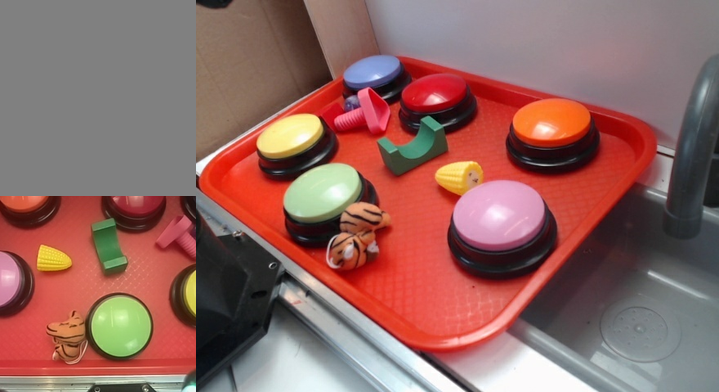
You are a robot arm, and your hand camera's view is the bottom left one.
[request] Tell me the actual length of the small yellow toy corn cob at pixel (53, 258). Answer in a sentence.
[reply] It's 4.0 cm long.
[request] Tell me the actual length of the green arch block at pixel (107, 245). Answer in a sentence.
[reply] It's 6.5 cm long.
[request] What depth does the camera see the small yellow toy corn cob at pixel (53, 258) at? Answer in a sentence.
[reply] It's about 26.5 cm away.
